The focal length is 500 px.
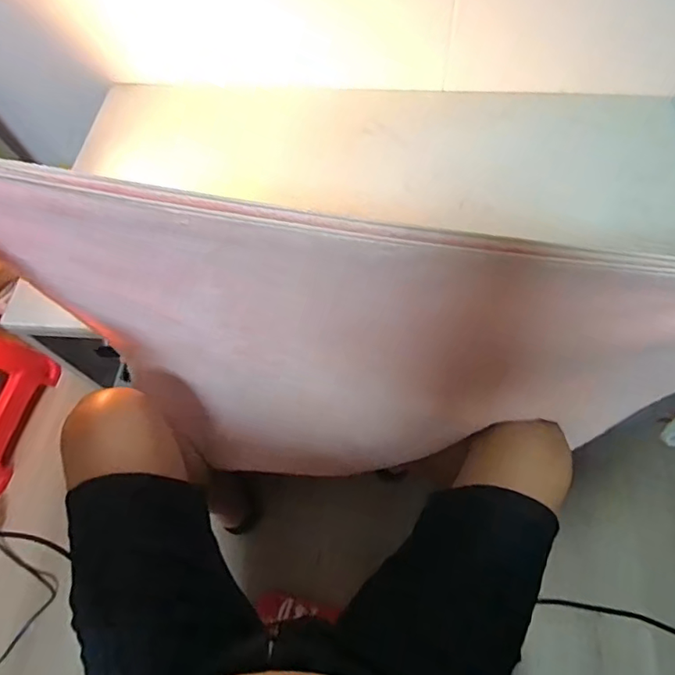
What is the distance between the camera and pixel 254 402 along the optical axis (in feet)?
2.413

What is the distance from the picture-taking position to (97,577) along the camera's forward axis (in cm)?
55.1

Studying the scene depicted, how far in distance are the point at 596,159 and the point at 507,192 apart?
152 mm

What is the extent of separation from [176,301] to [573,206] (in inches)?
22.04

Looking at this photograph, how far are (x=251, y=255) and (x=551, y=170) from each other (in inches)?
21.66

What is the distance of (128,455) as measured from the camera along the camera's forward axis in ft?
1.891

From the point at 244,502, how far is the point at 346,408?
0.374 meters

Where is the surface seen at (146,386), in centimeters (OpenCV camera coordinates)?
(-26.1, 6.3, 71.4)

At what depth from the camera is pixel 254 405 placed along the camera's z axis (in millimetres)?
741

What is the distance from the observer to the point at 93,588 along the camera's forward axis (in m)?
0.547

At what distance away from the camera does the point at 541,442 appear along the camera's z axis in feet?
1.856

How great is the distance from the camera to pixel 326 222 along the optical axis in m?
0.361

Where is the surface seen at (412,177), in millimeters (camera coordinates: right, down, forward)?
(119, -250, 748)

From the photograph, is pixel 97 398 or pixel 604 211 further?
pixel 604 211

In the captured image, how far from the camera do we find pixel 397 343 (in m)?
0.537

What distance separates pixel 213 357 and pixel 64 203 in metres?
0.312

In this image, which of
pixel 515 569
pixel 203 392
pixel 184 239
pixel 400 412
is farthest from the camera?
pixel 203 392

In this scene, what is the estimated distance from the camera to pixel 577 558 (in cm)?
92.3

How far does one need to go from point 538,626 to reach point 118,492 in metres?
0.743

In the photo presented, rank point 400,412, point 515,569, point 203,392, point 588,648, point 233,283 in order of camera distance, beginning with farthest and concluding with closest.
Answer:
point 588,648, point 203,392, point 400,412, point 515,569, point 233,283

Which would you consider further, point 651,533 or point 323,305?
point 651,533

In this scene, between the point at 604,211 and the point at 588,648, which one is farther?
the point at 588,648

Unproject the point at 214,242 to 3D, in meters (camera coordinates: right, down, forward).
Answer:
(-0.097, -0.079, 0.405)
